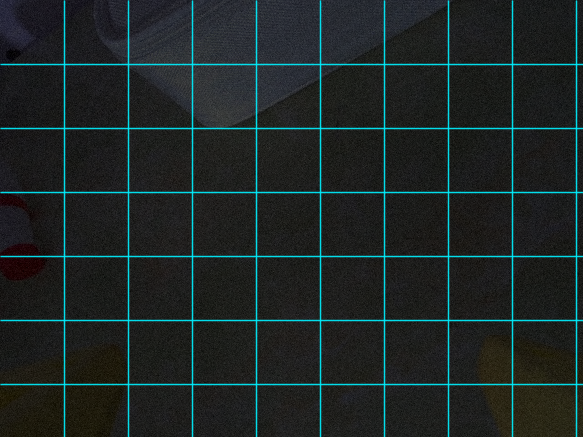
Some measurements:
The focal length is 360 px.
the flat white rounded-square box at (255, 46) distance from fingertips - 6.8 inches.
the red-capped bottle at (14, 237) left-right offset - Left by 9.7 inches.
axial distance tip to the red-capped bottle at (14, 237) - 8.0 inches.
